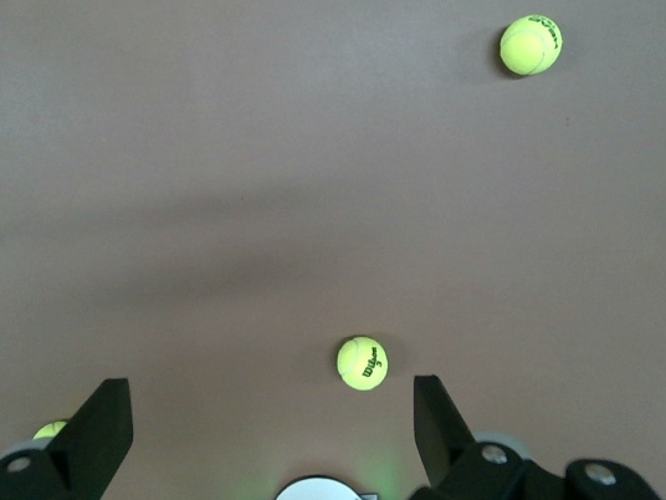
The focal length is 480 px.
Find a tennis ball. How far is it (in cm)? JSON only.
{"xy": [532, 39], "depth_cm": 54.5}
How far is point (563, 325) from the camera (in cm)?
67.1
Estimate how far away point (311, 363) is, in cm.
69.4
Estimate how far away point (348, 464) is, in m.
0.726
